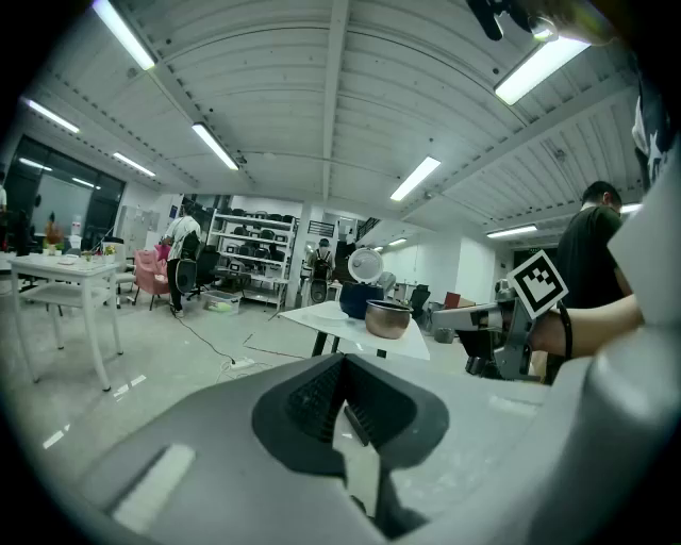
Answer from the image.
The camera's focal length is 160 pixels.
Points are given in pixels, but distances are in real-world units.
Quick check: how far is the spot at (316, 327) from the spot at (467, 219)? A rough figure will do.
Answer:
444 centimeters.
Kindly provide the distance between the spot at (289, 299) and the spot at (282, 194). A rough figure will do.
Answer:
261 centimeters.
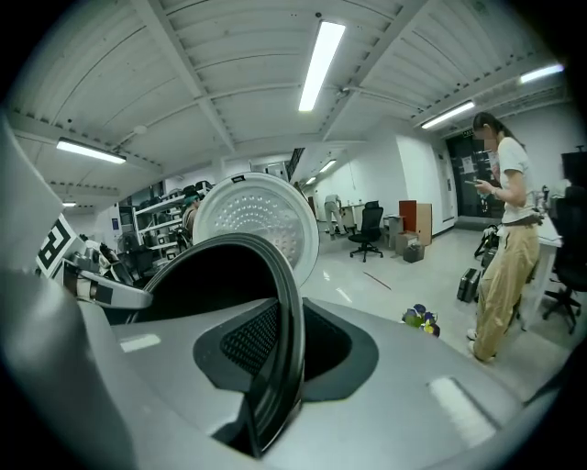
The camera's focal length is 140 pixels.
Quick check: how far is the spot at (199, 148) from the spot at (326, 295)? A rough figure will do.
Answer:
363 centimeters.
Kindly provide the distance between the spot at (393, 291) and the spot at (305, 138). A rough figure will do.
Answer:
331 centimeters.
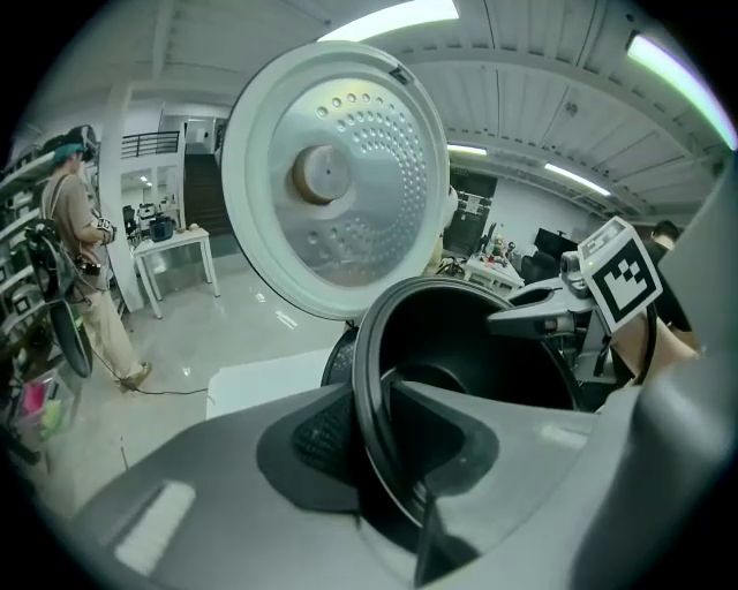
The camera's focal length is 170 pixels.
Quick check: how far is the spot at (277, 325) from the spot at (354, 159)? A rough figure will do.
Answer:
173 centimeters.
Kindly provide the distance between the spot at (512, 214) and the spot at (449, 372). A rough figure will do.
Answer:
519 centimeters.
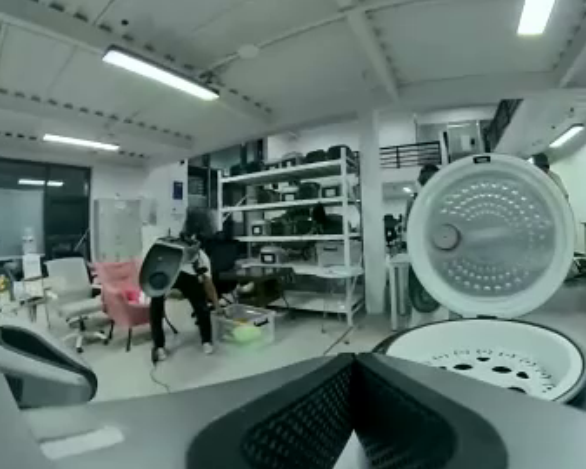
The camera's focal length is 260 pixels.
Quick check: how far is the spot at (501, 0) from the spot at (148, 80)? A rough figure will do.
Answer:
362 centimeters.
Kindly provide the distance between the spot at (303, 99) and the spot at (492, 39). A rough figure will do.
Answer:
246 centimeters.
